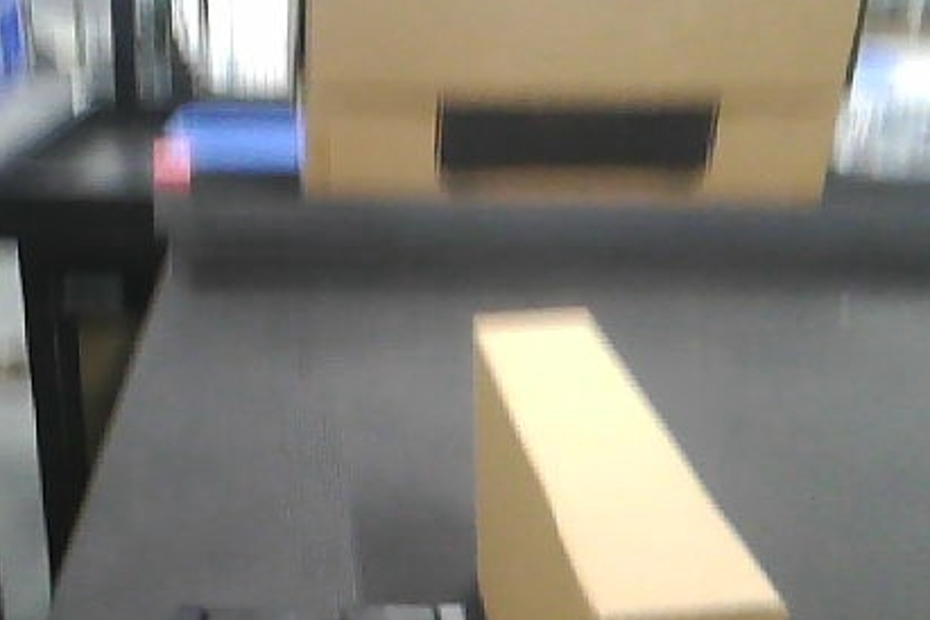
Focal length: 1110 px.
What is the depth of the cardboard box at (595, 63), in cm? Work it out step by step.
Real size ≈ 47.6 cm
Endpoints: (306, 60), (847, 66)
Size in the image = √((847 − 306)² + (66 − 60)²) = 541 px
Depth = focal length × real size ÷ size in the image = 1110 × 47.6 ÷ 541 = 97.7 cm
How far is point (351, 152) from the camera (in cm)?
101.7
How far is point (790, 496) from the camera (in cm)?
67.5
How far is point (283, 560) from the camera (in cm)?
60.6
